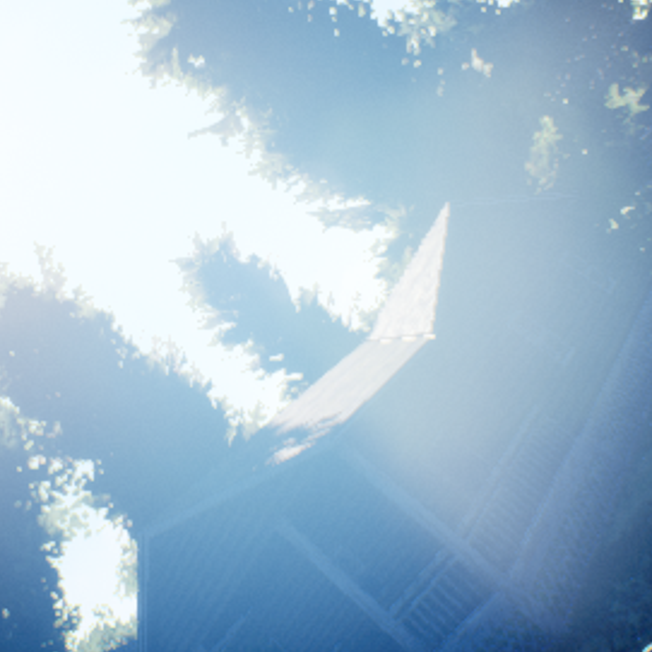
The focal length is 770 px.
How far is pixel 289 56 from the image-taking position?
28.6m

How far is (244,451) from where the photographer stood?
60.7ft

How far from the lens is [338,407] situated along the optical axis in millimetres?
15442

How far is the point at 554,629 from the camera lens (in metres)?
13.4

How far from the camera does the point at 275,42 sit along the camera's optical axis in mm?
29773

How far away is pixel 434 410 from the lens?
1890cm

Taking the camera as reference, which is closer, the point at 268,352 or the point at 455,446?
the point at 455,446

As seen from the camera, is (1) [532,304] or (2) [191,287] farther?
(2) [191,287]

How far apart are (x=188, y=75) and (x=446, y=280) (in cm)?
1943

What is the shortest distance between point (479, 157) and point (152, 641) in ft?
59.2

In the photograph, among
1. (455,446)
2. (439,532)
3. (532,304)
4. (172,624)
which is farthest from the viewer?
(455,446)

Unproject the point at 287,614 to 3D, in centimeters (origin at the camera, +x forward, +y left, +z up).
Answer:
(2412, 135, -826)

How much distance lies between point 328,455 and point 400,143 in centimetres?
1641

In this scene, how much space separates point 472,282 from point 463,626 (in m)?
8.80

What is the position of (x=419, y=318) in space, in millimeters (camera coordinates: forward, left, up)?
(18410, -2022, 281)

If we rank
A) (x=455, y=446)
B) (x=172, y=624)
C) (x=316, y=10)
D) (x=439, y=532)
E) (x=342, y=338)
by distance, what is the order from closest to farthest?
(x=439, y=532) → (x=172, y=624) → (x=316, y=10) → (x=455, y=446) → (x=342, y=338)

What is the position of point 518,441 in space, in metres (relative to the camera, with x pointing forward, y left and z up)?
(16.46, -3.62, -2.13)

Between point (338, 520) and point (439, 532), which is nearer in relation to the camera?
point (439, 532)

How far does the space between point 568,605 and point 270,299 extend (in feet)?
76.6

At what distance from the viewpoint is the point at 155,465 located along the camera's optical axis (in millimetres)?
27025

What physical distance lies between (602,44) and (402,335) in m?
70.0

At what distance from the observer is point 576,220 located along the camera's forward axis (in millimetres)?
27748

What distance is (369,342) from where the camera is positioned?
23.7m
